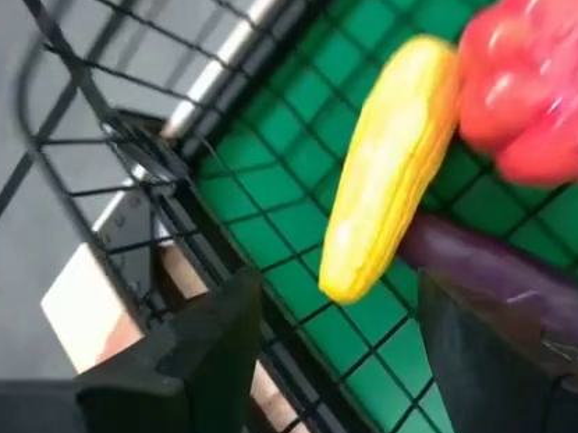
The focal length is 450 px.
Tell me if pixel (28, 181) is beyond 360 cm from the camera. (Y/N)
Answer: N.
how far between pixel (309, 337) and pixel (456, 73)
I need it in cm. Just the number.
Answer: 16.5
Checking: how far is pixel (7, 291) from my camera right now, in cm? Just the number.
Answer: 184.4
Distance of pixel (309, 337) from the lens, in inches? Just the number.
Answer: 10.5
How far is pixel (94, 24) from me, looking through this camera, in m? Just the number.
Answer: 1.530
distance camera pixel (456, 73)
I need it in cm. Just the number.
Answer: 17.7
